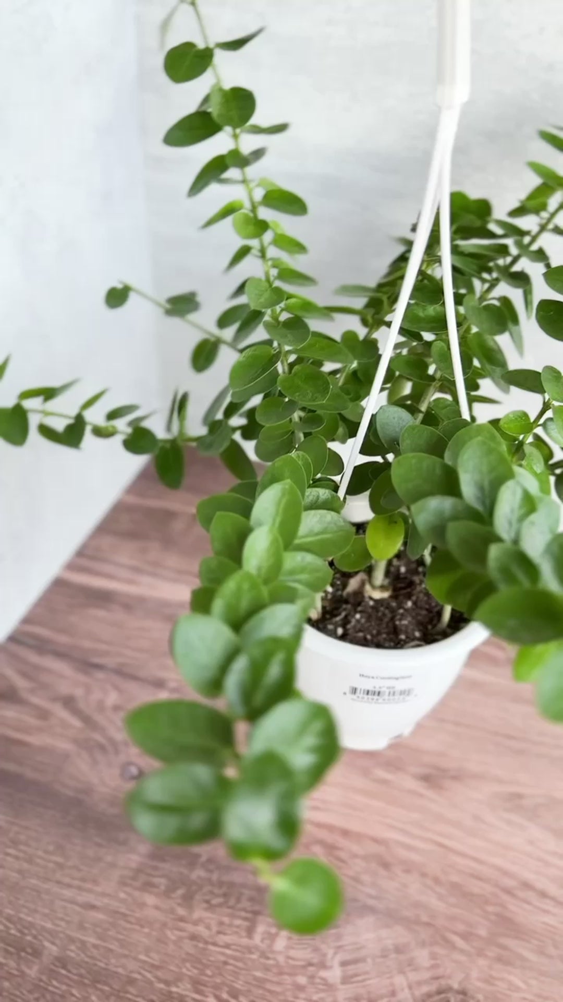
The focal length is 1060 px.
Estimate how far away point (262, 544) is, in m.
0.506
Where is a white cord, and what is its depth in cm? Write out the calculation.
Pixel: (405, 288)
Endpoints: (342, 496), (450, 111)
Apparent size = √((450 - 342)² + (496 - 111)²) = 400 px
True size ≈ 22.3 cm
Depth = focal length × true size / apparent size = 1060 × 22.3 / 400 = 59.1 cm
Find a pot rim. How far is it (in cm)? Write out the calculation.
Pixel: (396, 654)
Endpoints: (307, 646), (486, 639)
Apparent size = √((486 - 307)² + (646 - 639)²) = 179 px
True size ≈ 11.9 cm
Depth = focal length × true size / apparent size = 1060 × 11.9 / 179 = 70.5 cm
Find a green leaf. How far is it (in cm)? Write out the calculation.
Pixel: (261, 810)
Endpoints: (255, 859), (270, 751)
Apparent size = √((270 - 255)² + (859 - 751)²) = 109 px
True size ≈ 4.2 cm
Depth = focal length × true size / apparent size = 1060 × 4.2 / 109 = 40.8 cm
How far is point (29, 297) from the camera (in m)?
0.817
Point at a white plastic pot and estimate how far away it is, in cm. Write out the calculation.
Pixel: (380, 676)
Endpoints: (330, 707), (478, 623)
Apparent size = √((478 - 330)² + (707 - 623)²) = 170 px
True size ≈ 11.8 cm
Depth = focal length × true size / apparent size = 1060 × 11.8 / 170 = 73.6 cm
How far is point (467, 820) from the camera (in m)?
0.820
